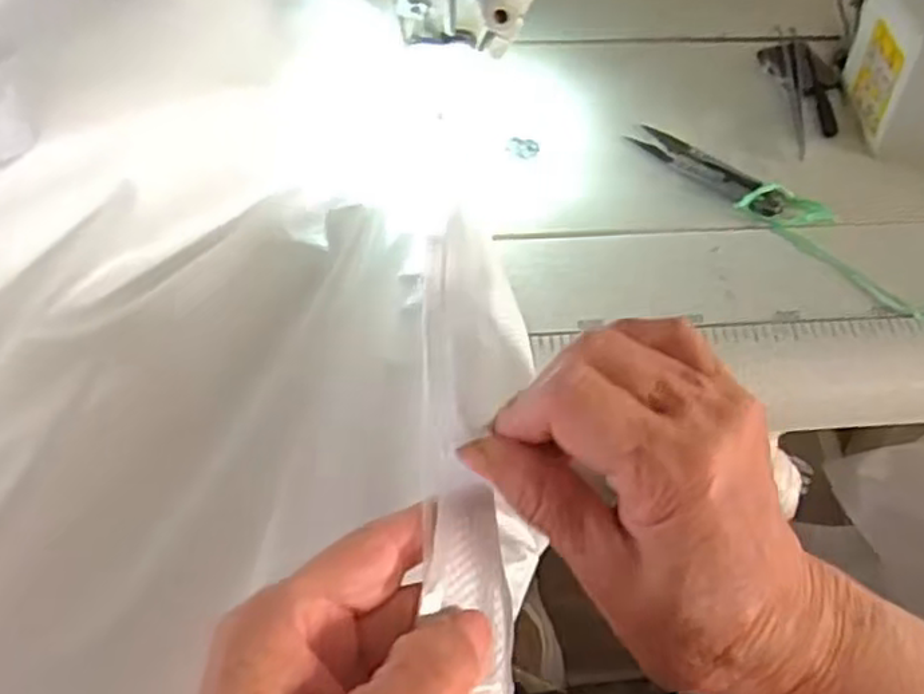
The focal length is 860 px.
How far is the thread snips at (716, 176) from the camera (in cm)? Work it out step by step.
Endpoints: (624, 137), (776, 216)
True size ≈ 9.7 cm
Apparent size = √((776 - 624)² + (216 - 137)²) = 171 px
Depth = focal length · true size / apparent size = 860 · 9.7 / 171 = 48.8 cm
